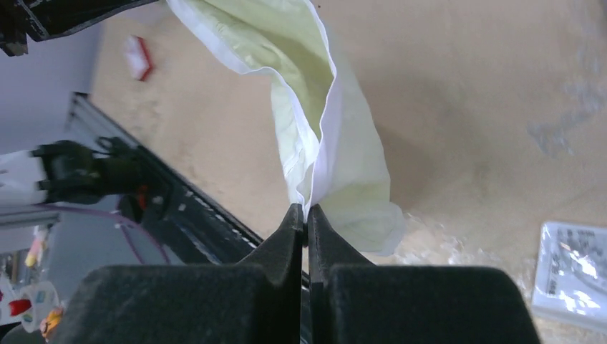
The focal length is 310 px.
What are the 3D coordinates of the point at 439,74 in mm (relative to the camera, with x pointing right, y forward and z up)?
(123, 294, 97)

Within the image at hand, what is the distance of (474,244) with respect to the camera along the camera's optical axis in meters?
0.28

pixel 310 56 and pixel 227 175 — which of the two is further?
pixel 227 175

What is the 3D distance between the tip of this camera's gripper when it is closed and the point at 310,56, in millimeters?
121

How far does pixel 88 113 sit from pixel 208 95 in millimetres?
372

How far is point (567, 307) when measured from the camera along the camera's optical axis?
25.0 cm

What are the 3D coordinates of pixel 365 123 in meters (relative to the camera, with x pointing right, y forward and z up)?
(0.029, 0.161, 0.028)

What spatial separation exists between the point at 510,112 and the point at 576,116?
0.04 m

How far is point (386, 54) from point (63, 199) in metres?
0.47

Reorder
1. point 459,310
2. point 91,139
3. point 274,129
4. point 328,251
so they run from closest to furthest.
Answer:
point 459,310 → point 328,251 → point 274,129 → point 91,139

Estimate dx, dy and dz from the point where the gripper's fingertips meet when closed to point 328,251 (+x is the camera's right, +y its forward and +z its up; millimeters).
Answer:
(7, -63, -5)

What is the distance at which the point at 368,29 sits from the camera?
328mm

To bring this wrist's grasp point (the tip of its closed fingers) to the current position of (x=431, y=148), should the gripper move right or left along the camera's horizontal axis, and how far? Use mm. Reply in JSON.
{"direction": "right", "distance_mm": 120}

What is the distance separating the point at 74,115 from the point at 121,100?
18.8 cm

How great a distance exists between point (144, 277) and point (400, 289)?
27 millimetres

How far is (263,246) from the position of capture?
91 mm

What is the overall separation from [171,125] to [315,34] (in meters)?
0.38

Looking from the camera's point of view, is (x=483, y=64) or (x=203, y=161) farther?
(x=203, y=161)

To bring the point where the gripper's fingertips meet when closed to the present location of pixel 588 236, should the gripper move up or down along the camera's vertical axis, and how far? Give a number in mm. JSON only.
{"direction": "down", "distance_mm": 31}

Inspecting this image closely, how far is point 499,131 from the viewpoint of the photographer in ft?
0.89

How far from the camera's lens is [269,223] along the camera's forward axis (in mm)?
412

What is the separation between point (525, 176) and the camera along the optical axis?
0.861ft

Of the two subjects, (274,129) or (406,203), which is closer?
(406,203)

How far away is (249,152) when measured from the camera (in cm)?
42.4

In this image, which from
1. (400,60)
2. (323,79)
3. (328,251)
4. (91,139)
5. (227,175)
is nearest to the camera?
(328,251)

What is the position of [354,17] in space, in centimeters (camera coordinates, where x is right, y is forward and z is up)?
(4.9, 33.5, 17.3)

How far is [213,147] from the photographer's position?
1.510ft
